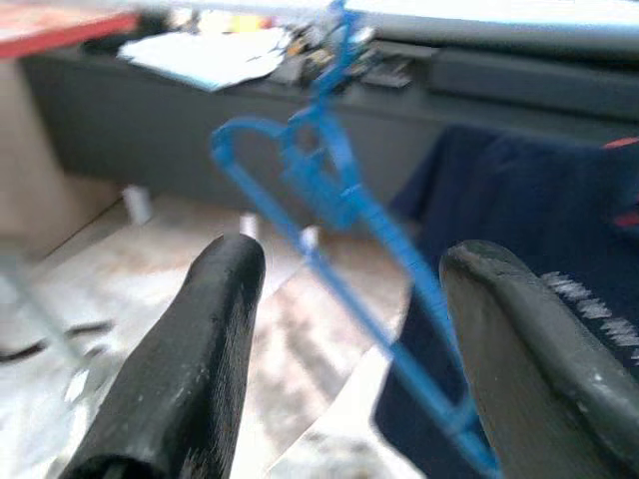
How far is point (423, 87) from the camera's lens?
93.7 cm

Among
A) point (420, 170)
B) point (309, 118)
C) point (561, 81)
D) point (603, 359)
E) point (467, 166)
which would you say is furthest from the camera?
point (561, 81)

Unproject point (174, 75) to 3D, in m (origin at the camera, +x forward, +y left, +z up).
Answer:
(0.879, 0.327, 0.358)

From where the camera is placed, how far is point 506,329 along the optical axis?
71 millimetres

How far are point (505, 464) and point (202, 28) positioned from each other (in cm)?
125.9

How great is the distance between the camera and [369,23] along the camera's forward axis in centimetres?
21.3

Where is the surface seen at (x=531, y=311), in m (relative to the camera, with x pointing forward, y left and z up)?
(0.068, -0.035, -0.012)

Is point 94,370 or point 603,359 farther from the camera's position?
point 94,370

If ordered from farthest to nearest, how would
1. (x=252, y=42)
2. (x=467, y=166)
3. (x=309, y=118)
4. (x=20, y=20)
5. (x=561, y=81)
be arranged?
(x=252, y=42) > (x=561, y=81) > (x=20, y=20) > (x=467, y=166) > (x=309, y=118)

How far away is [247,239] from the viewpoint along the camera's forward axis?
0.318ft

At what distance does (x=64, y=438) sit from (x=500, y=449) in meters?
1.00

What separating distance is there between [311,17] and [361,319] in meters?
0.18

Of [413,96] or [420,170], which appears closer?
[420,170]

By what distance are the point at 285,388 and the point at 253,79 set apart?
2.311 feet

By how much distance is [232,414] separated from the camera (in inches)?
2.81

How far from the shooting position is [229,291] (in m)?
0.07

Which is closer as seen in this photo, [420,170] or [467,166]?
[467,166]

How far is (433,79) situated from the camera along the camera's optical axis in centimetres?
89.2

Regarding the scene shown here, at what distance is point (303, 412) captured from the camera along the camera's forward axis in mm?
899

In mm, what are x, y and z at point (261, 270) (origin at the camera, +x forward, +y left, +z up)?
(98, 15, -8)

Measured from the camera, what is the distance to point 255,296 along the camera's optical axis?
93 millimetres

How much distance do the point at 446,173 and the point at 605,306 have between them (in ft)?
0.56

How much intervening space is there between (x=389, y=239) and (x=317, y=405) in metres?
0.79
